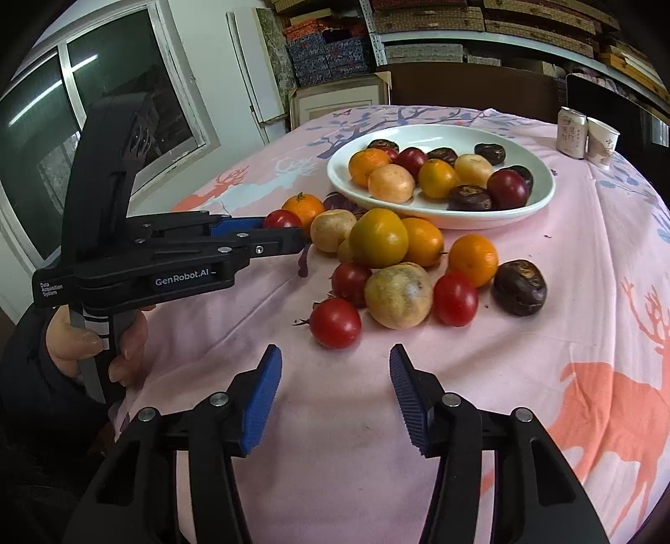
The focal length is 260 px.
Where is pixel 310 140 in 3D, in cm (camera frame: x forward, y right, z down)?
(47.1, -5.4, -29.8)

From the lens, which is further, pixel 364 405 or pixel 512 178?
pixel 512 178

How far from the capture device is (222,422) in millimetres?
67

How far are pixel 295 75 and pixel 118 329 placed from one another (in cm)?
182.2

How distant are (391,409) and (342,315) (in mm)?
58

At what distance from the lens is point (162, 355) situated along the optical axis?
17.5 cm

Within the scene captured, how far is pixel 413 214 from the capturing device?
0.18 metres

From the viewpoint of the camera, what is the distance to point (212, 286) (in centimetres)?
11.6

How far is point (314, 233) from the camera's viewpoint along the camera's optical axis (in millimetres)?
202

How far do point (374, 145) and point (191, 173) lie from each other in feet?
3.88

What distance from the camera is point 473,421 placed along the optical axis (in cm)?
6.4

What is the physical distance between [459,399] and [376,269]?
10.2cm

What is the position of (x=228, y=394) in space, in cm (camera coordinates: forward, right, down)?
(7.8, -3.8, 3.8)

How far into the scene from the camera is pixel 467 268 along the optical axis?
147mm

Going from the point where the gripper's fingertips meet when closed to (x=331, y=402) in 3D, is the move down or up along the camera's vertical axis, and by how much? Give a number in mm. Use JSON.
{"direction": "down", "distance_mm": 27}

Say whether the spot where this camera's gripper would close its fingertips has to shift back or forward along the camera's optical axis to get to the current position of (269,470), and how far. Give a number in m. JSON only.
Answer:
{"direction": "back", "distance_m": 0.024}

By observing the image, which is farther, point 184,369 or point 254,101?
point 254,101

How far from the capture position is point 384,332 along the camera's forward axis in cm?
15.5

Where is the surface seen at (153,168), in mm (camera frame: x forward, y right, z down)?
(964, -929, -594)

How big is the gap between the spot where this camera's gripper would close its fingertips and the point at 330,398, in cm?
2.5

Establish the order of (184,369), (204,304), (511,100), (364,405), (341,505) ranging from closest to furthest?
(341,505)
(364,405)
(184,369)
(204,304)
(511,100)

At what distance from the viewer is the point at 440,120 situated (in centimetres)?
44.9

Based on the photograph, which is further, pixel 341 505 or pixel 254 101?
pixel 254 101

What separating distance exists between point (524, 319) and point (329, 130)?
549 mm

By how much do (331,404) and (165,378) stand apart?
130 mm

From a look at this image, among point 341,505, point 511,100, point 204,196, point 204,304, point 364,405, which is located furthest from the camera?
point 511,100

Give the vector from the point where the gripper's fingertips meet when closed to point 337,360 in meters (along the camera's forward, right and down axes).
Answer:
(0.019, -0.001, 0.008)
